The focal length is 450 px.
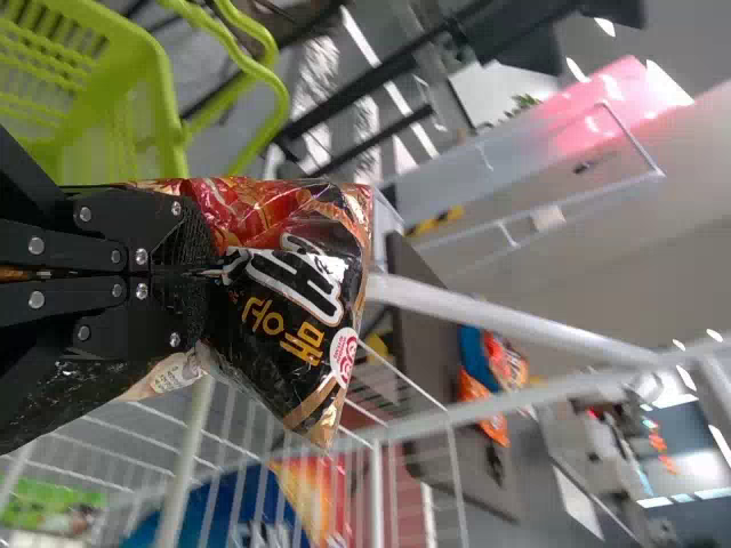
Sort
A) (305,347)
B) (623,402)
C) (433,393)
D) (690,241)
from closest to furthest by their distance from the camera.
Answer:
1. (305,347)
2. (433,393)
3. (690,241)
4. (623,402)

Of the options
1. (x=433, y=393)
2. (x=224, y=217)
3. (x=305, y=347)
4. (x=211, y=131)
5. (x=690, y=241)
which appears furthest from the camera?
(x=211, y=131)

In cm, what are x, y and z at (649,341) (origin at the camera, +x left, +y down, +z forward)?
(-123.5, 31.4, 197.9)

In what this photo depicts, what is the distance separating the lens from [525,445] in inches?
178.44

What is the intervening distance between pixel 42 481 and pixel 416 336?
0.866 m

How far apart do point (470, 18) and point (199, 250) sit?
198.1 cm

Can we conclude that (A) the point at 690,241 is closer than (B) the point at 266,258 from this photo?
No

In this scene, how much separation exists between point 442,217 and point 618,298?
0.900m

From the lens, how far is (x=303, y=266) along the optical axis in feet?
0.464

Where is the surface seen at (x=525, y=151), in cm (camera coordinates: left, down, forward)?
(-74.0, -57.4, 213.9)

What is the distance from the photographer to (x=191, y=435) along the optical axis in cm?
32.3

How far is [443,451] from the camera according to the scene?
1106mm

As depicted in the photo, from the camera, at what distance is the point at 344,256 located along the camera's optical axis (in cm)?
15.3

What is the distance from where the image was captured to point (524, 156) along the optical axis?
2126mm

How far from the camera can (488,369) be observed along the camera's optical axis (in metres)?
1.387

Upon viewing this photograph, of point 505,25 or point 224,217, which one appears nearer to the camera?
point 224,217

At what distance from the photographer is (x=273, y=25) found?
153.6cm

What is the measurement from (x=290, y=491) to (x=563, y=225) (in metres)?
1.657

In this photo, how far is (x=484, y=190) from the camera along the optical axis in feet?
7.185

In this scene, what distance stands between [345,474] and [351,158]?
6.701 ft

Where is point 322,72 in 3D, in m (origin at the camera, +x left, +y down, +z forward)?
(0.370, -1.543, 3.469)

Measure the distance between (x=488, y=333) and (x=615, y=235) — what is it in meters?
0.674

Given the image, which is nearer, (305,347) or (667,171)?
(305,347)
